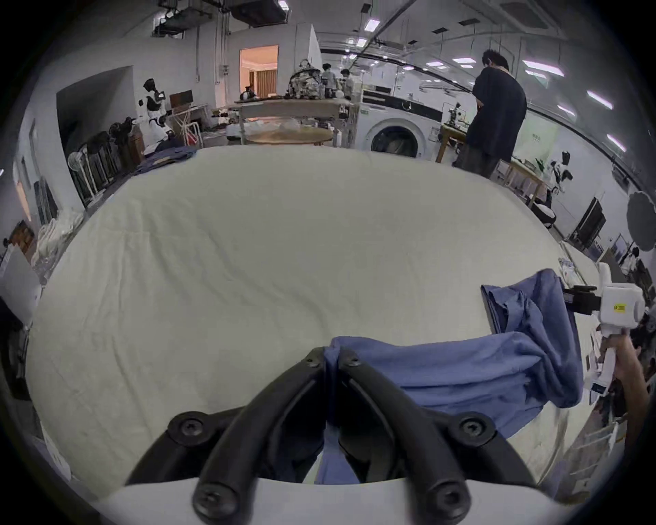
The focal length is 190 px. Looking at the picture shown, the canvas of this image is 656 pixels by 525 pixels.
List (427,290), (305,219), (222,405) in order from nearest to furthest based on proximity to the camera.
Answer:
(222,405)
(427,290)
(305,219)

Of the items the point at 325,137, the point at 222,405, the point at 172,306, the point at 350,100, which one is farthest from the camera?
the point at 325,137

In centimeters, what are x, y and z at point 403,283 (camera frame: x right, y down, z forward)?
(11.6, 3.2, 28.5)

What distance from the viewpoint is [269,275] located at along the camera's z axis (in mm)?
268

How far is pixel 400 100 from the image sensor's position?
2.935 feet

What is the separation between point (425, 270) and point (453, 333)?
116mm

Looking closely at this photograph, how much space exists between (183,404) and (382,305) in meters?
0.283

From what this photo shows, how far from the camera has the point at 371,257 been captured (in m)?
0.313

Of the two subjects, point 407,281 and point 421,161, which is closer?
point 407,281

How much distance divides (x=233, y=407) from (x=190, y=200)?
43.9 cm

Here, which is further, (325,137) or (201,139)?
(201,139)

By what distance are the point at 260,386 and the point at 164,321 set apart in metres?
0.158

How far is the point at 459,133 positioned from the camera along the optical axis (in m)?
1.014

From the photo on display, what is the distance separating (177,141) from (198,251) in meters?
3.588

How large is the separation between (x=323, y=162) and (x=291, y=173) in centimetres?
13.7

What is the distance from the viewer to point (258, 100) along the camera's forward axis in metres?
1.041

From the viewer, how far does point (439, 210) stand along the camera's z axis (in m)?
0.451

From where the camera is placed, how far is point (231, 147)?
67.5cm

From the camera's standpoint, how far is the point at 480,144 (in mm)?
861

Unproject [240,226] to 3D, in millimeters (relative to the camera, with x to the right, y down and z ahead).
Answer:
(-160, -67, 328)

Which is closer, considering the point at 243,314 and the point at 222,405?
the point at 222,405

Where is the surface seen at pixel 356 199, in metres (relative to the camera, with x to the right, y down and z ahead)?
(0.064, -0.145, 0.427)

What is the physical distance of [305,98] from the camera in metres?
1.054
